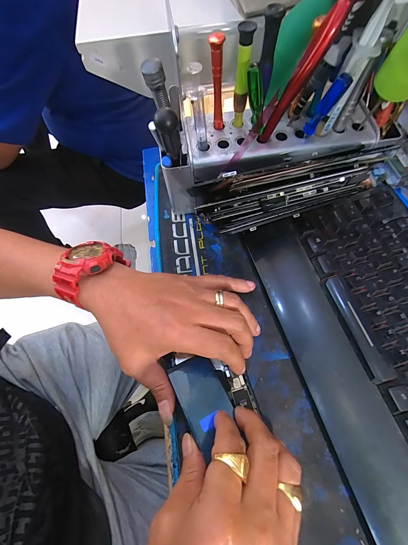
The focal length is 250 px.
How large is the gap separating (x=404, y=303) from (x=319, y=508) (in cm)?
20.1

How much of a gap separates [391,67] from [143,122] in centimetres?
64.3

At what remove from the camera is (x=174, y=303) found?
0.738 ft

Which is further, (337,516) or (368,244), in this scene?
(368,244)

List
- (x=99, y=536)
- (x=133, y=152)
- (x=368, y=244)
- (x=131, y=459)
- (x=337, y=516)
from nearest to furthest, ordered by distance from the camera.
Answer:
1. (x=337, y=516)
2. (x=368, y=244)
3. (x=99, y=536)
4. (x=131, y=459)
5. (x=133, y=152)

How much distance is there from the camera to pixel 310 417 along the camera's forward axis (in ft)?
0.778

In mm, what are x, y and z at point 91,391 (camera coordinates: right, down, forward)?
(-210, 221, 457)

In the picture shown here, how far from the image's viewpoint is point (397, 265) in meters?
0.257

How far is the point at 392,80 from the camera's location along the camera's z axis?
0.185 metres

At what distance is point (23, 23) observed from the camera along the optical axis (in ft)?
1.491

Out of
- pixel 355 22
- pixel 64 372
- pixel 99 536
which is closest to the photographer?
pixel 355 22

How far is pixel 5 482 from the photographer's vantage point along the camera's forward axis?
25.0 centimetres

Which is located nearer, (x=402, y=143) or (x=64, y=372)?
(x=402, y=143)

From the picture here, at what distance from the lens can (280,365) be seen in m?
0.256

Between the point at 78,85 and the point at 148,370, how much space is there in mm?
653

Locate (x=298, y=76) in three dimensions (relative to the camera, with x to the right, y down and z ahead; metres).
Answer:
(0.081, -0.168, 0.211)

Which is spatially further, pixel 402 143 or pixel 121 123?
pixel 121 123

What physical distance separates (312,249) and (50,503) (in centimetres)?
40.6

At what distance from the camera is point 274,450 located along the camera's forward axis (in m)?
0.175

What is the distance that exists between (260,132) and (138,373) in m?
0.265

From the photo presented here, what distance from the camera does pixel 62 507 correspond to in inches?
11.54

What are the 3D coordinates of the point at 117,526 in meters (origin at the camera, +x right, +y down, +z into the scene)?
(-0.135, 0.394, 0.382)

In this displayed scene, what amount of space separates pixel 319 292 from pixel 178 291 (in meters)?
0.148
